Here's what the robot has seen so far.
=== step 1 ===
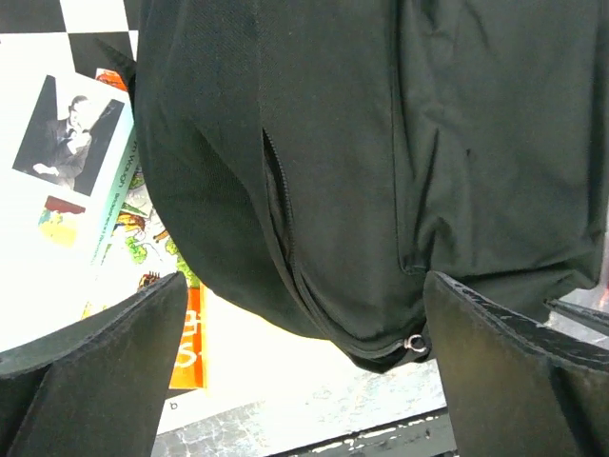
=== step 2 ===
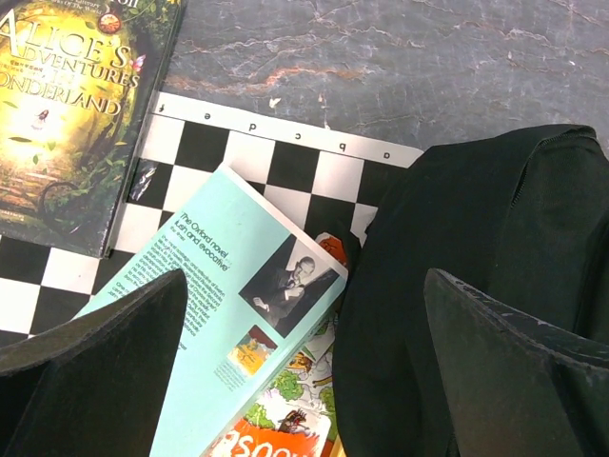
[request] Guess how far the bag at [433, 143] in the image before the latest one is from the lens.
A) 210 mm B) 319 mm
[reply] B
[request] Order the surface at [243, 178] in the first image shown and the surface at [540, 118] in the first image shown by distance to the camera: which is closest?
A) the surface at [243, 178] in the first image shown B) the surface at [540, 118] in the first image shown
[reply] A
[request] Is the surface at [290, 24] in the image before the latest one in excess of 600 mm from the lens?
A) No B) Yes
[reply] A
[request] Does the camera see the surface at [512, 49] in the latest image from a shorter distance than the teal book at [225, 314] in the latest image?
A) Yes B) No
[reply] B
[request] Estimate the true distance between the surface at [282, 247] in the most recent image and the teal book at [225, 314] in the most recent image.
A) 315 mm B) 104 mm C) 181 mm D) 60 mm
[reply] D
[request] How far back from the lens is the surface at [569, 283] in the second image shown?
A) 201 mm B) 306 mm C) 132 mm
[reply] B
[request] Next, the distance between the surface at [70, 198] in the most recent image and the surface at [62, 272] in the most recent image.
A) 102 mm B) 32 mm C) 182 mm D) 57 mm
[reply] D
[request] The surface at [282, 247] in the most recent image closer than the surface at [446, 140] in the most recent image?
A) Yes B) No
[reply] A
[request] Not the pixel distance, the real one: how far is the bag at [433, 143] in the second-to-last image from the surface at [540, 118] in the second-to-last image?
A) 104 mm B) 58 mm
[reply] A
